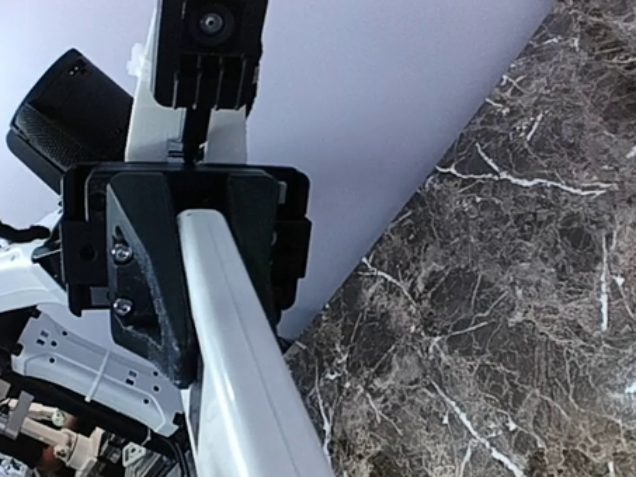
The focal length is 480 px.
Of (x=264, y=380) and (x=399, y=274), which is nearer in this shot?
(x=264, y=380)

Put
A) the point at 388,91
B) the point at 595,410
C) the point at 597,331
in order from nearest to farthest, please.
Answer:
1. the point at 595,410
2. the point at 597,331
3. the point at 388,91

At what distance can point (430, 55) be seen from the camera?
63.2cm

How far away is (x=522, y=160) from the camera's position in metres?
0.491

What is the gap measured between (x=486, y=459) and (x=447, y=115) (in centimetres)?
48.4

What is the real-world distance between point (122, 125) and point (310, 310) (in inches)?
21.22

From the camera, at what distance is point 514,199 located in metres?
0.473

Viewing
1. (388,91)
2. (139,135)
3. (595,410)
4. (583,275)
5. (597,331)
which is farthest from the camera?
(388,91)

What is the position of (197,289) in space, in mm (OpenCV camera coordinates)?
(-30, 13, 115)

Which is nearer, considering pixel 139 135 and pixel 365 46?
pixel 139 135

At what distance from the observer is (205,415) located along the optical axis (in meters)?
0.102

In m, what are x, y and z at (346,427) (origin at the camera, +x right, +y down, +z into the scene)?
(0.033, 0.205, 0.496)

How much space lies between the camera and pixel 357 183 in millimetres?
678

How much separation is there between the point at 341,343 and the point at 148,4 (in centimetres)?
49.4

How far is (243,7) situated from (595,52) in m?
0.493

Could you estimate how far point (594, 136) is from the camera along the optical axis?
1.363 ft

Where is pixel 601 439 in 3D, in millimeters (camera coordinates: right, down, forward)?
(194, 130, 266)

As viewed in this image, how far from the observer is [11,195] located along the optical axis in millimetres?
569

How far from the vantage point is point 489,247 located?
18.42 inches

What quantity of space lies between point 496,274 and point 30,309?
18.76 inches

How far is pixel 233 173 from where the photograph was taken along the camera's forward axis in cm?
17.1

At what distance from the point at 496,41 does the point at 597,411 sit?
54.8cm

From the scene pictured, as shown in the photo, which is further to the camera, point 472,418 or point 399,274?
point 399,274
